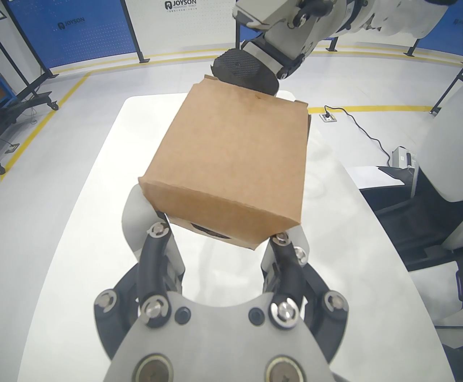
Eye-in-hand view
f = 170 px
1. For a two-finger grasp, how wide is the brown cardboard carton at (232, 159)? Measure in inches. Reply in plain English.
The brown cardboard carton at (232, 159) is approximately 3.0 in in width.
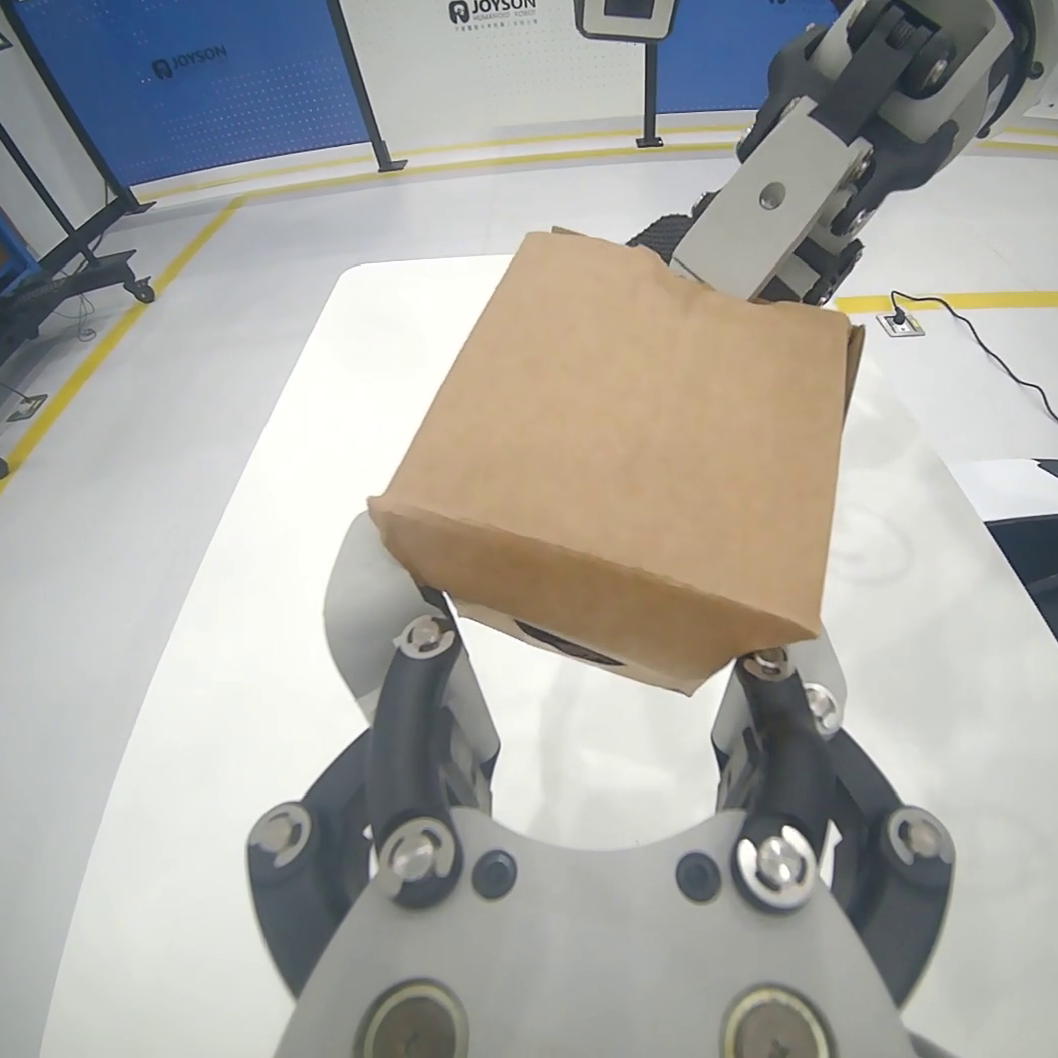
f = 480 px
2. For a two-finger grasp, how wide is the carton at (629, 439)? Measure in inches. Reply in plain English.
The carton at (629, 439) is approximately 3.0 in in width.
